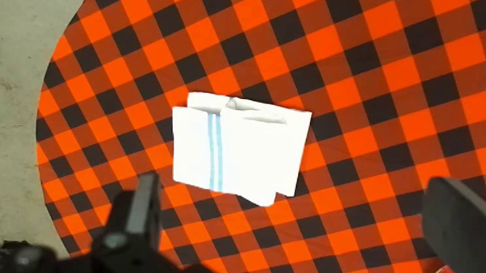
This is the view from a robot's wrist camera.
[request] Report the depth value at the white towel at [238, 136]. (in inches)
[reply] 29.0 in
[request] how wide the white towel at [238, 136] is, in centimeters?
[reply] 20.8 cm
